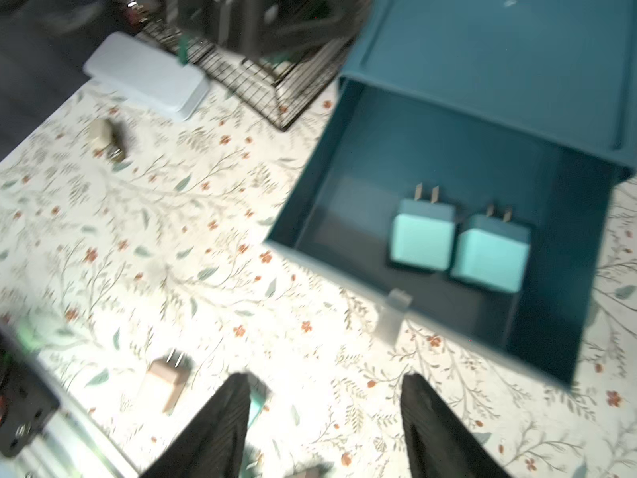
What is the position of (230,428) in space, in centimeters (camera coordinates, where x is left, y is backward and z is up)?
(2.3, -7.2, -4.6)

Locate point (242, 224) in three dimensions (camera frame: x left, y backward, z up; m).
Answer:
(0.110, -0.396, 0.019)

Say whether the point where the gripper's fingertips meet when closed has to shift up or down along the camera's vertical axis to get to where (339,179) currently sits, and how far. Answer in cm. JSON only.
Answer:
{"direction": "up", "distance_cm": 9.6}

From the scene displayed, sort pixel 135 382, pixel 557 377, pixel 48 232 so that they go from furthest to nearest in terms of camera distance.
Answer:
pixel 48 232, pixel 135 382, pixel 557 377

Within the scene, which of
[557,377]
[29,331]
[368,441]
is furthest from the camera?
[29,331]

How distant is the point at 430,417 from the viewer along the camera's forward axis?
0.076m

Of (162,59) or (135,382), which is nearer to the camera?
(135,382)

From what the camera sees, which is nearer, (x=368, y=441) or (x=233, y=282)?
(x=368, y=441)

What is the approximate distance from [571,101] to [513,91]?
0.115ft

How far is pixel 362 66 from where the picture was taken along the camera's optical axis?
0.175 metres

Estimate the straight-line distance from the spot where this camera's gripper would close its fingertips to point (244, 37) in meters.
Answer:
0.145

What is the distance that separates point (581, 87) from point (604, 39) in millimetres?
44

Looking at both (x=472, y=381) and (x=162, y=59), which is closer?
(x=472, y=381)

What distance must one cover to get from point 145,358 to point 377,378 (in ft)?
0.977

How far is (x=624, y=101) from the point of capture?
156 millimetres

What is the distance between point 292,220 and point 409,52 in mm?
134

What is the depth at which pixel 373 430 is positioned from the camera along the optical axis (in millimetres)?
315

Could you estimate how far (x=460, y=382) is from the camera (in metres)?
0.318

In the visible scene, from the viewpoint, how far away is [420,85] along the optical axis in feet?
0.557

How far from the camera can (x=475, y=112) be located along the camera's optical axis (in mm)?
163

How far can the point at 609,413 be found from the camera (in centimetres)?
29.6

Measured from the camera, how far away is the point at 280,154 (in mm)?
422

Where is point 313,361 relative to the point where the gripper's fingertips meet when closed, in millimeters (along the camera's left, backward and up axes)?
(11, -245, -94)

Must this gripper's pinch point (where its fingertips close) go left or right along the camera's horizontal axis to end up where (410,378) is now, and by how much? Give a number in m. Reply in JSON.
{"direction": "right", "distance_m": 0.027}

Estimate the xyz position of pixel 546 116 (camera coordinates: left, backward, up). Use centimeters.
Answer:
(-14.2, -15.8, 7.1)

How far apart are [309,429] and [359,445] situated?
6.0 cm

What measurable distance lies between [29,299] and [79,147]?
228 millimetres
